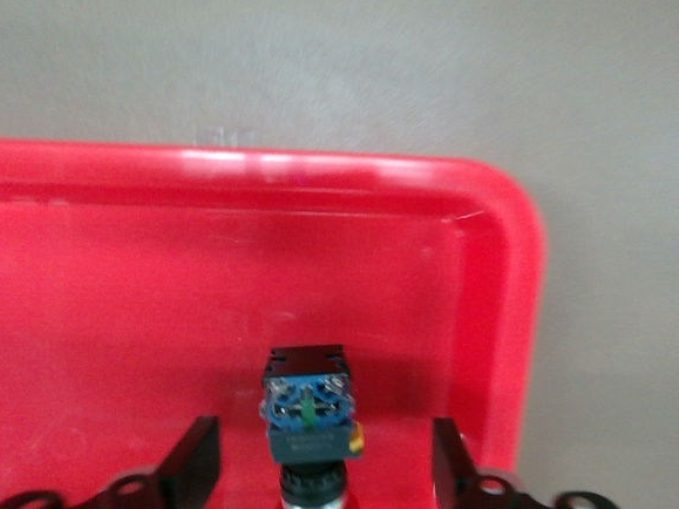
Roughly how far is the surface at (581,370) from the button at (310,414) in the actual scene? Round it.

The segment joining the surface at (581,370) and the button at (310,414) has a length of 0.13 metres.

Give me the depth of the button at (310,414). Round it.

From the lens, the button at (310,414) is about 0.17 metres away.

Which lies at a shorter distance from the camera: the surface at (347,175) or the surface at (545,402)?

For the surface at (347,175) versus the surface at (545,402), closer to the camera is the surface at (347,175).

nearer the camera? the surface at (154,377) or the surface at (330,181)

Weighing the surface at (154,377) against the surface at (330,181) for camera distance, the nearer is the surface at (330,181).

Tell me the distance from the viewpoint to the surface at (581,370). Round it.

Relative to the camera, the surface at (581,370) sits at a depth of 0.21 metres.

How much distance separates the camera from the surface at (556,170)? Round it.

The surface at (556,170) is at a depth of 0.19 metres.

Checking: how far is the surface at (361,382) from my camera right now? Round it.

The surface at (361,382) is at a depth of 0.20 metres.

